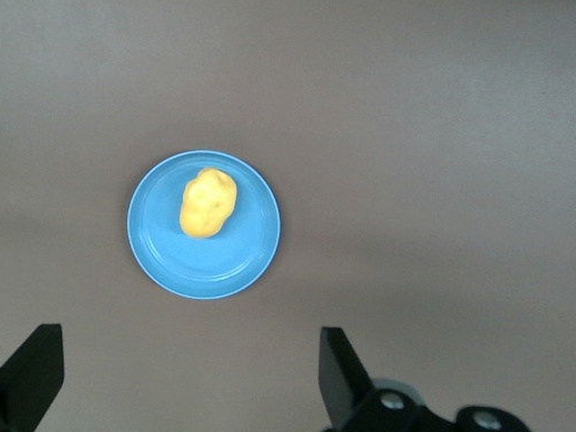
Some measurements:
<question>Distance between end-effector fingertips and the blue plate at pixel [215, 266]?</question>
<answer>I'd put it at 44.4 cm.</answer>
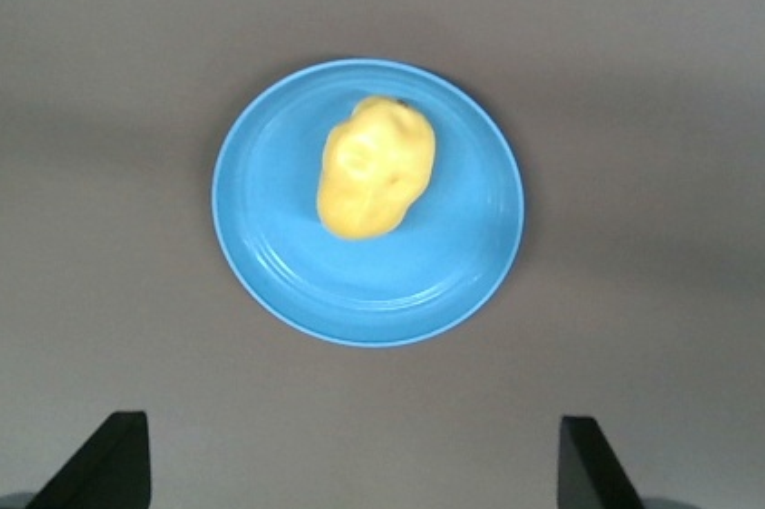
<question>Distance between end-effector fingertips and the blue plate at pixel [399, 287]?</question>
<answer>I'd put it at 32.8 cm.</answer>
